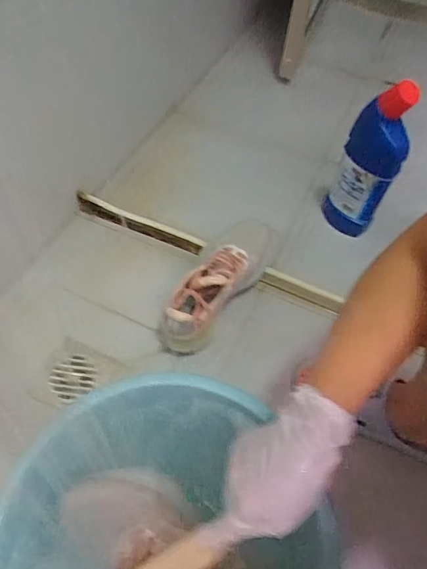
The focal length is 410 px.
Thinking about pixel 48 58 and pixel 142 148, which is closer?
pixel 48 58

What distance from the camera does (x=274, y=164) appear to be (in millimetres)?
964

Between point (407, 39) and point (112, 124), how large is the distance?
2.973 ft

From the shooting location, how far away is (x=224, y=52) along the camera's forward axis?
1.00 m

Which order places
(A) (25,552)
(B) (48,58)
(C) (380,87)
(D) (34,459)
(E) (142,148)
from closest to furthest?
(A) (25,552), (D) (34,459), (B) (48,58), (E) (142,148), (C) (380,87)

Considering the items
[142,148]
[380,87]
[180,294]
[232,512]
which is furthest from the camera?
[380,87]

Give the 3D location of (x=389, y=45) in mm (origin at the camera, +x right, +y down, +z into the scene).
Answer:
(491, -670, 1155)

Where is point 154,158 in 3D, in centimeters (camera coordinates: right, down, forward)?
(-12.8, -27.6, 90.2)

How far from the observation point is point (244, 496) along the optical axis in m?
0.35

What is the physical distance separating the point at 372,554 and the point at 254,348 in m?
0.31

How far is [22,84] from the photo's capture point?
701mm

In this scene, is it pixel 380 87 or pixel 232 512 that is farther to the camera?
pixel 380 87

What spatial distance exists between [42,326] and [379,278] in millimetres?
497

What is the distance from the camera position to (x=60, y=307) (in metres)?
0.67

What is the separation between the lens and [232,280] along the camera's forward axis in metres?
0.60

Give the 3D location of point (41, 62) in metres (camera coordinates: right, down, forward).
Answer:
(-0.277, -0.357, 0.663)

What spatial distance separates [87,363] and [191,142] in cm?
52.7

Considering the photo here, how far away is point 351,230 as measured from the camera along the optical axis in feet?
2.58

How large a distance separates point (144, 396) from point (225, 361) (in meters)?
0.19

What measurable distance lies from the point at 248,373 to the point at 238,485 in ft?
0.96

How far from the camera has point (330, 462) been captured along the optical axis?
1.142 ft

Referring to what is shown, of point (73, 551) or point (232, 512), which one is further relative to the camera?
point (73, 551)

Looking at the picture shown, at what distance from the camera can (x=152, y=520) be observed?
0.43 metres
